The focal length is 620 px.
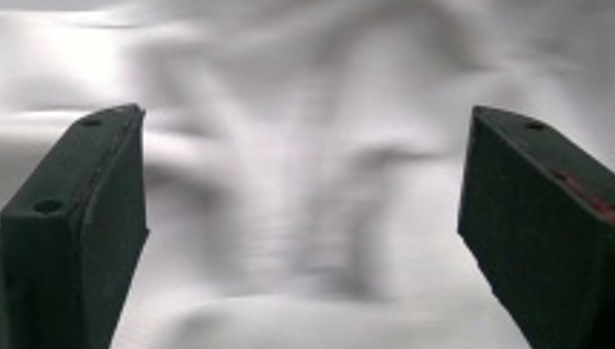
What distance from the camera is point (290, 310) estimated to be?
0.627ft

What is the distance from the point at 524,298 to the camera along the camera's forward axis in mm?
88

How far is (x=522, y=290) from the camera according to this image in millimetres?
88

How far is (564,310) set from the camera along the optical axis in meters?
0.078

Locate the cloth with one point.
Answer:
[327,67]

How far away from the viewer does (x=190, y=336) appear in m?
0.181

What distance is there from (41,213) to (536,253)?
6.1 cm

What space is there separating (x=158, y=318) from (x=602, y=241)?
0.140 m

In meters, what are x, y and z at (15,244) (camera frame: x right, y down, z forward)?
(-0.032, 0.008, 0.065)

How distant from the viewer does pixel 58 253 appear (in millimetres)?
66

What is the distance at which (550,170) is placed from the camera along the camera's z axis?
82mm

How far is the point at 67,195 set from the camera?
0.227 feet

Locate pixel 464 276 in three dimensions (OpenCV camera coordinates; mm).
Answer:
(50, 32, 210)

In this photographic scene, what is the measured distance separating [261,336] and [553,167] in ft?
0.396
